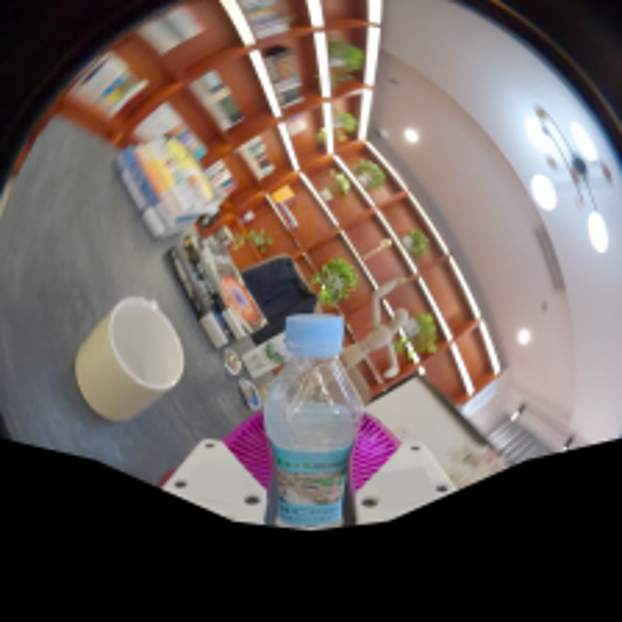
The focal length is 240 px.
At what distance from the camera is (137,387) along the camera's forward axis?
0.427ft

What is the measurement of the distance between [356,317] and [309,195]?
4.741ft

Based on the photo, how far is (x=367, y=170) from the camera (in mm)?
2224

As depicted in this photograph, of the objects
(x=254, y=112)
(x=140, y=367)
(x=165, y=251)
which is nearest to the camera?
(x=140, y=367)

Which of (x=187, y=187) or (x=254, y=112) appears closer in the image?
(x=187, y=187)

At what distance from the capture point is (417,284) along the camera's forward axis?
244.1 centimetres

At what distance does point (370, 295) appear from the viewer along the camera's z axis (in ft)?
8.17

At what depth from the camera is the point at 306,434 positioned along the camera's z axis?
3.77 inches

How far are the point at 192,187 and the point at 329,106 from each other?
6.134 ft

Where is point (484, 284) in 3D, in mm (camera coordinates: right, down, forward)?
(1843, -268, 2107)

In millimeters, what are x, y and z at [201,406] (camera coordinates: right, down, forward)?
(-153, 133, 289)

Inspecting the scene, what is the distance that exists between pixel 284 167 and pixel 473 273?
241.9 centimetres

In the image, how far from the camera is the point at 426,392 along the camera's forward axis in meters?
1.11

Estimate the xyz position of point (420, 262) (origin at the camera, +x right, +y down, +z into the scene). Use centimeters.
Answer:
(117.0, -51.2, 241.3)

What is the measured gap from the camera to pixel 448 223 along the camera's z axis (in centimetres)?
216.2

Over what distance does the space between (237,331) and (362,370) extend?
2280 mm

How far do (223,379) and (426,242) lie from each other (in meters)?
2.42

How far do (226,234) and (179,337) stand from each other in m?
2.38

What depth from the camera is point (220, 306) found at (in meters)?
0.44

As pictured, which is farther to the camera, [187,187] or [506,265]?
[506,265]

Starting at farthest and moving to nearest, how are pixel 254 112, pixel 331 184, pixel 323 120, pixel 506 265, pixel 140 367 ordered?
pixel 331 184
pixel 323 120
pixel 506 265
pixel 254 112
pixel 140 367

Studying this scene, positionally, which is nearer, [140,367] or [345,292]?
[140,367]

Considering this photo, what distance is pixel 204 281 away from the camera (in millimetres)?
437
